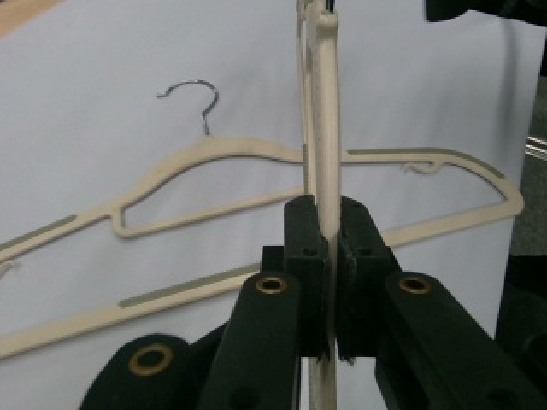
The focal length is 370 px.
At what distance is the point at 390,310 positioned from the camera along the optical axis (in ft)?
0.21

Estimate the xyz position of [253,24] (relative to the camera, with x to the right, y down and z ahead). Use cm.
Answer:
(-2.1, -19.2, 39.2)

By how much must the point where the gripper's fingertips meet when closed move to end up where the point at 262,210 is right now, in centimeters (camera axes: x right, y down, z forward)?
(-2.1, -0.2, 14.7)

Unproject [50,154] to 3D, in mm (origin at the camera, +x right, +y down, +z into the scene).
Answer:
(-173, -39, 289)

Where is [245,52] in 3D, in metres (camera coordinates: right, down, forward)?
(-0.028, -0.151, 0.365)

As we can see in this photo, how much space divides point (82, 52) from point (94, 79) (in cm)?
4.7

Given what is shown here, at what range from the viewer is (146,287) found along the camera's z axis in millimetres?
228

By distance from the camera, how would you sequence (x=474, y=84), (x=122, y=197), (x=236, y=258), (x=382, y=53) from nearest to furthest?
1. (x=236, y=258)
2. (x=122, y=197)
3. (x=474, y=84)
4. (x=382, y=53)

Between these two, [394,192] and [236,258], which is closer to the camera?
[236,258]

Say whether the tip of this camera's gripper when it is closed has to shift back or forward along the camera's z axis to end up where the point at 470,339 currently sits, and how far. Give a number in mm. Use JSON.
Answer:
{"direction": "back", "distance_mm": 58}

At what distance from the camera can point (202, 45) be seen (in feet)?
1.22

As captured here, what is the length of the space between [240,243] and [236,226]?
0.01 m

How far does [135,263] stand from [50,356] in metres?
0.07

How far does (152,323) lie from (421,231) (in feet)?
0.59

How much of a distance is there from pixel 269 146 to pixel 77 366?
0.19m

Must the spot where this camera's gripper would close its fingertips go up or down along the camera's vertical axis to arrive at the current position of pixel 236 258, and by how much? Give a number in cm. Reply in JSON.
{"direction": "down", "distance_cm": 2.8}

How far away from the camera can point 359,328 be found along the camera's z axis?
76 mm

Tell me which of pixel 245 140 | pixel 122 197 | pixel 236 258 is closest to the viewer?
pixel 236 258

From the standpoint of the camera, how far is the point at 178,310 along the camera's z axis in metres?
0.22

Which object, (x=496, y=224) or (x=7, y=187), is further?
(x=7, y=187)

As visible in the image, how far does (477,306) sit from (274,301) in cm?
20.2

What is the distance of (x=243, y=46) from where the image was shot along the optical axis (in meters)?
0.37

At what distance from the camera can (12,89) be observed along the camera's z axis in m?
0.33

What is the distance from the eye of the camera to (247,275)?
22.4 cm

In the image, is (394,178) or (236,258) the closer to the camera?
(236,258)

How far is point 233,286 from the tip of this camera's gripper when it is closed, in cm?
12.5

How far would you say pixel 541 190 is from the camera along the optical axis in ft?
3.60
